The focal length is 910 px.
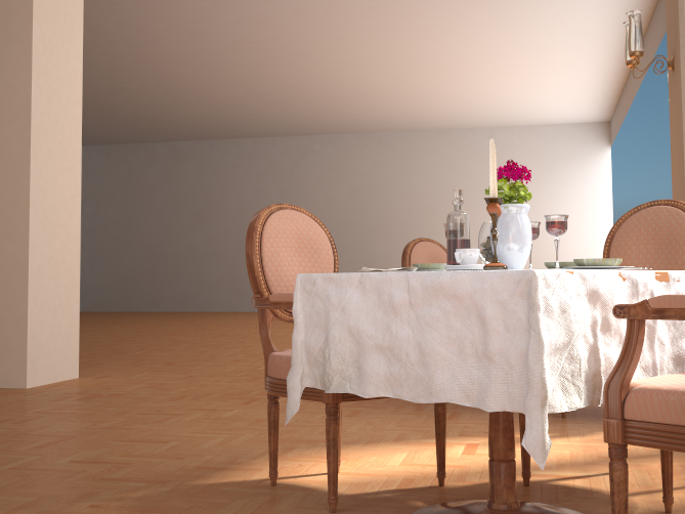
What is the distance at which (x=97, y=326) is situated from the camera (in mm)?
14203

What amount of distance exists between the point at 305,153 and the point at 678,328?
18.5m

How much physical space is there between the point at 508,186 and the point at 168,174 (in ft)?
64.1

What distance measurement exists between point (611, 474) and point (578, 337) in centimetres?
30

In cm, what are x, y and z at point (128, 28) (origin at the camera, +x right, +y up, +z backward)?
(-281, 300, -1173)

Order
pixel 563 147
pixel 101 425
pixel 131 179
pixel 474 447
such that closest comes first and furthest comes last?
1. pixel 474 447
2. pixel 101 425
3. pixel 563 147
4. pixel 131 179

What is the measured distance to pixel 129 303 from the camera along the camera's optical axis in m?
21.4

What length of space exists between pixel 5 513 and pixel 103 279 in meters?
19.5

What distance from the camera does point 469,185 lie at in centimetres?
1975

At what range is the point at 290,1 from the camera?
10.7 meters

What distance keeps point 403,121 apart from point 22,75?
13592 mm

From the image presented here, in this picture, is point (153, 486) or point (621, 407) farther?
point (153, 486)

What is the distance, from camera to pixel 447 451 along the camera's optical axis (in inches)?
140

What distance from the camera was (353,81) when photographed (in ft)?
49.4

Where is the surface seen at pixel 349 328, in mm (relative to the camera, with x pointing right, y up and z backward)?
(18, -180, -2317)

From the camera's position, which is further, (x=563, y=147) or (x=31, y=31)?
(x=563, y=147)

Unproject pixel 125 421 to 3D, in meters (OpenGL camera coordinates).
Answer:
(-1.04, -0.78, -4.35)

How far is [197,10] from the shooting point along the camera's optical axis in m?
11.0

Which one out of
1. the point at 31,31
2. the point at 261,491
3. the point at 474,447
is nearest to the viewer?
the point at 261,491

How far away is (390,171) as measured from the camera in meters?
20.1

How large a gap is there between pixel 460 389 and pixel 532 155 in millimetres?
17977

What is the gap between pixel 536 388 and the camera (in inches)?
75.1

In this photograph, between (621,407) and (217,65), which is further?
(217,65)
